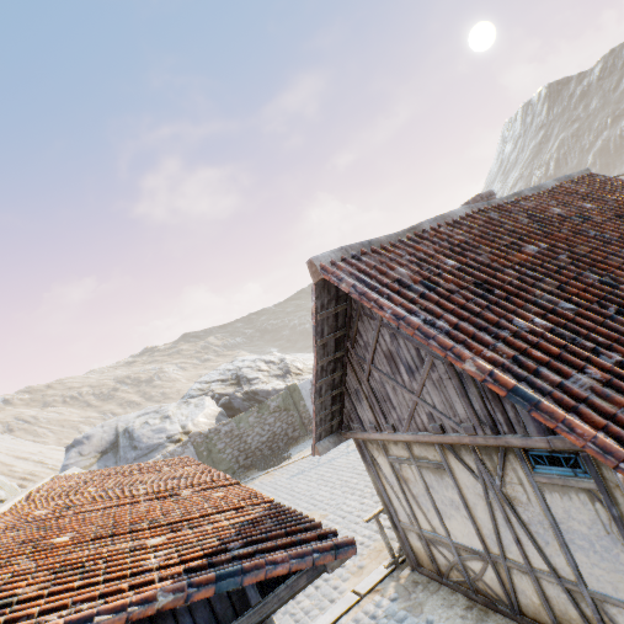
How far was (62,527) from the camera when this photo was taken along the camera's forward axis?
569 cm

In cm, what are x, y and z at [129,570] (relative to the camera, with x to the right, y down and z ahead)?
(-169, 240, 364)

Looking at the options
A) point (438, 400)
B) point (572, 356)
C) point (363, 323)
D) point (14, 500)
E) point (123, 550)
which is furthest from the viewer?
point (14, 500)

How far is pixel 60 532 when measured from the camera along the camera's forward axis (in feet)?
17.6

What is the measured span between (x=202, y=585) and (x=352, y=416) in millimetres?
4513

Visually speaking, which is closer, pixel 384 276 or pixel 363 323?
pixel 384 276

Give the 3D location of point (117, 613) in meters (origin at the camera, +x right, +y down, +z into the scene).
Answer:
(-1.46, 2.26, 2.94)

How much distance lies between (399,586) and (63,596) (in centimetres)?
651

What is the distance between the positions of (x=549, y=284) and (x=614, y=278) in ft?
2.89

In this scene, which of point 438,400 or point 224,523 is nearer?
point 224,523

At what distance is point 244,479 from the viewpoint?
20.1m

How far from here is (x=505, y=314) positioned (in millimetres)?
4384

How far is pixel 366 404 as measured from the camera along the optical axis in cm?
680

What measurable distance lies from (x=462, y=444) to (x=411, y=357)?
4.67ft

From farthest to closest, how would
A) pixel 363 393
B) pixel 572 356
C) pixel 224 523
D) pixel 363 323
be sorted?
pixel 363 393
pixel 363 323
pixel 224 523
pixel 572 356

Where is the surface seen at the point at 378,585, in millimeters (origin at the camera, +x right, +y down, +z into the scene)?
(1350, 5537, 7965)

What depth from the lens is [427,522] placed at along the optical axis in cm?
698

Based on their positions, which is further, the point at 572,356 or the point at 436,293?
the point at 436,293

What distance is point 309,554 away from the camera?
3.64m

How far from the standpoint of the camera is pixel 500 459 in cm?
504

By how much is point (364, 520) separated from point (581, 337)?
6018 millimetres

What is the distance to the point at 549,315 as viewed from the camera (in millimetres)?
4366

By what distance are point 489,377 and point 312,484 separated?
43.8ft
